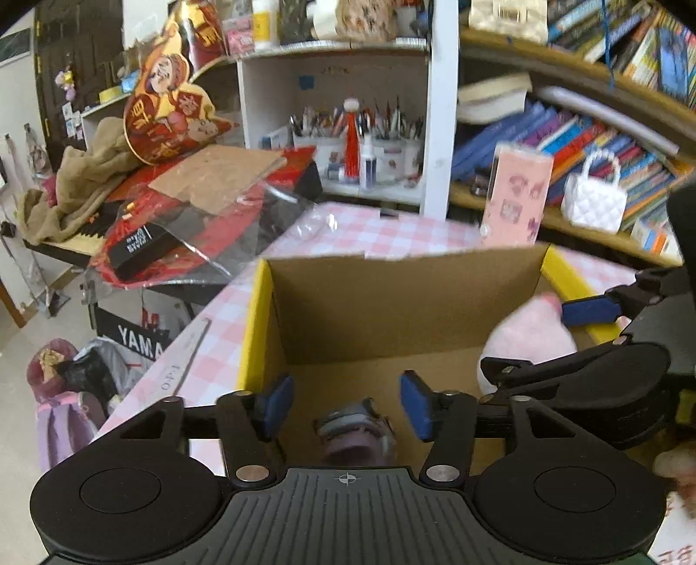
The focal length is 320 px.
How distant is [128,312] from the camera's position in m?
0.984

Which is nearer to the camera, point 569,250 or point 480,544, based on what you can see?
point 480,544

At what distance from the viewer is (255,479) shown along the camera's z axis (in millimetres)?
58

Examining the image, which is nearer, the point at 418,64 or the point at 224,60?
the point at 224,60

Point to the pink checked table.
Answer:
(383, 230)

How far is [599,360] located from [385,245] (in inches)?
15.12

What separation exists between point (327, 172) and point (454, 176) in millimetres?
274

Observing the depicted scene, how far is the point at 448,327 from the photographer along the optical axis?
0.921 ft

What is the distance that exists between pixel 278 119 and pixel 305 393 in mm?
677

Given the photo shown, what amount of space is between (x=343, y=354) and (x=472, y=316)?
12.1 centimetres

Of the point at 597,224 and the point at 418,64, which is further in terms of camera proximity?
the point at 418,64

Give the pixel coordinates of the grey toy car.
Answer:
(355,427)

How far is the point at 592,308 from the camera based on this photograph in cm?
17.0

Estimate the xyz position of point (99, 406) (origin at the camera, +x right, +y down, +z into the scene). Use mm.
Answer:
(-856, 363, 825)

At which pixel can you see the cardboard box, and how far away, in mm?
(391, 304), 258 mm

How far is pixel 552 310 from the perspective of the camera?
0.189 meters

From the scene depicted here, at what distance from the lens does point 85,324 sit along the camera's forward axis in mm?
1379

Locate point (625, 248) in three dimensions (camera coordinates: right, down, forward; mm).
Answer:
(506, -94, 429)

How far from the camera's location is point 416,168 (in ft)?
2.170

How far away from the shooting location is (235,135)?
0.648 meters
